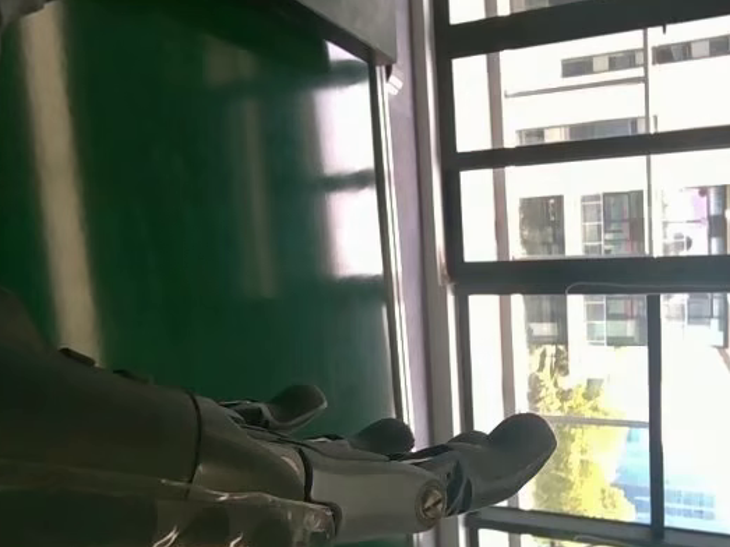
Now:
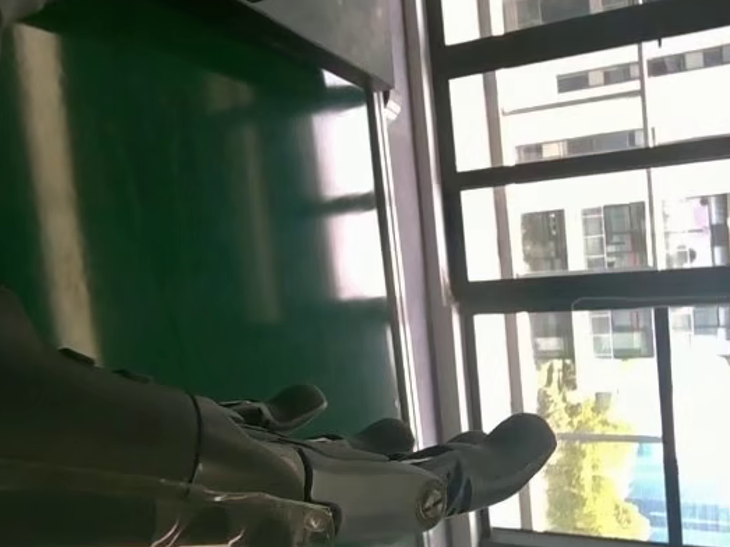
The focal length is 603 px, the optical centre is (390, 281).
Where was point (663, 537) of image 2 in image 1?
[646, 520]
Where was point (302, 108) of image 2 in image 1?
[304, 82]
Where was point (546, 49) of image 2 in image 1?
[551, 32]
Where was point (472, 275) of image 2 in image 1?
[468, 256]
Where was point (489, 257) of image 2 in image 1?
[486, 240]
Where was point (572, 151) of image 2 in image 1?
[574, 136]
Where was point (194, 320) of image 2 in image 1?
[192, 291]
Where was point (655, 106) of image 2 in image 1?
[658, 94]
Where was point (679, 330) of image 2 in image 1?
[672, 319]
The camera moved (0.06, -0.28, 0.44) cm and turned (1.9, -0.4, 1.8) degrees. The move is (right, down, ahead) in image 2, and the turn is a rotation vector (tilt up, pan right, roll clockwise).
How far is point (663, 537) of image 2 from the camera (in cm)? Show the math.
Same point in image 1: (646, 520)
Lens distortion: small
With the camera's turn undone = (646, 520) rotated by (-1.9, 0.4, -1.8) degrees = (662, 536)
Shift in x = 662 - 663 = -1 px, too small to triangulate
Estimated depth ~ 250.4 cm
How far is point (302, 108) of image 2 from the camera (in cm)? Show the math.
Same point in image 1: (304, 82)
Lens distortion: small
With the camera's turn undone = (304, 82) rotated by (-1.9, 0.4, -1.8) degrees = (303, 107)
Shift in x = 303 - 302 = 1 px, too small to triangulate
Estimated depth ~ 73.6 cm
